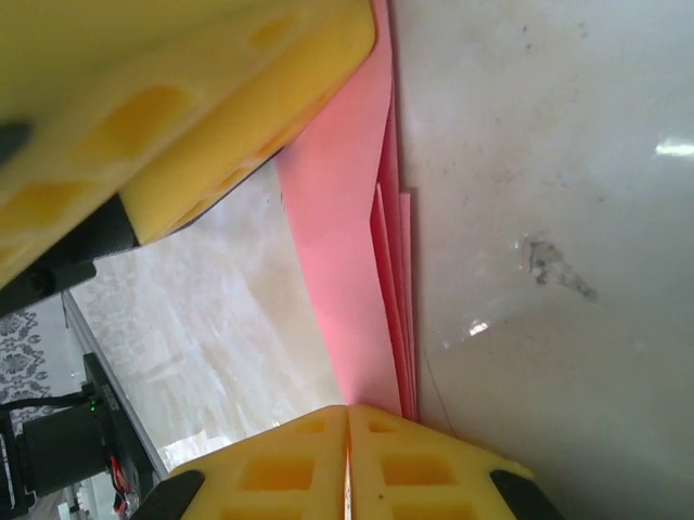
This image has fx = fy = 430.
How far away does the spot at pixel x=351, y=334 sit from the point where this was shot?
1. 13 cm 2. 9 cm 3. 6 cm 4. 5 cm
2
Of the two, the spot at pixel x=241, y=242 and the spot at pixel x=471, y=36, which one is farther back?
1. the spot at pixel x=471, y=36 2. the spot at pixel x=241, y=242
2
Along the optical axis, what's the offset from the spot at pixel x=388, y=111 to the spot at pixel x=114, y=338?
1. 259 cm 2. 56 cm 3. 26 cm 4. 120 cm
3
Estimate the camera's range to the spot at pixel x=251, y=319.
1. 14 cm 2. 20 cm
1
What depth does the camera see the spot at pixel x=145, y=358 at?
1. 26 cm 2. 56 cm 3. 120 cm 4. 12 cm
1
